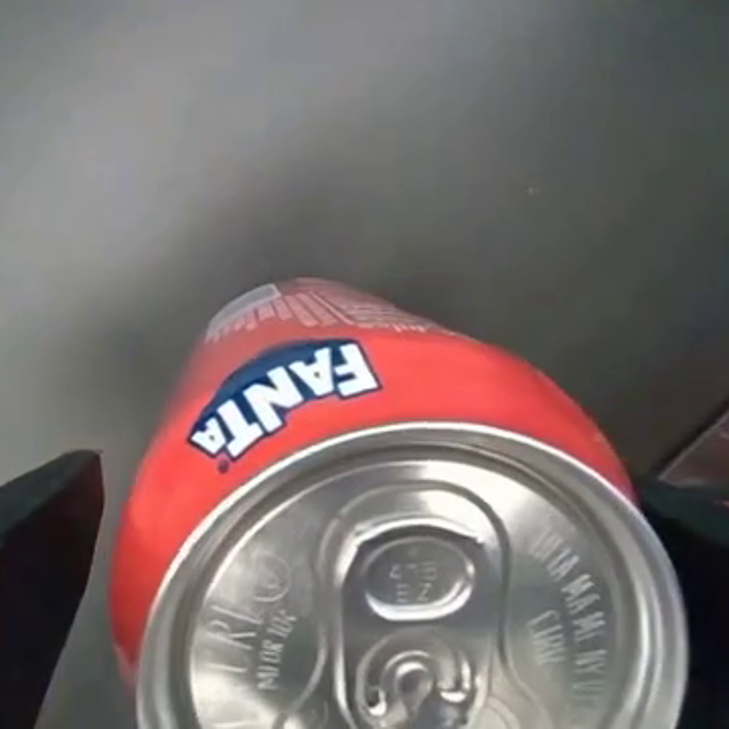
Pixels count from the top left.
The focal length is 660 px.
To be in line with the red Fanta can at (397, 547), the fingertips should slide 0.3cm to the right.
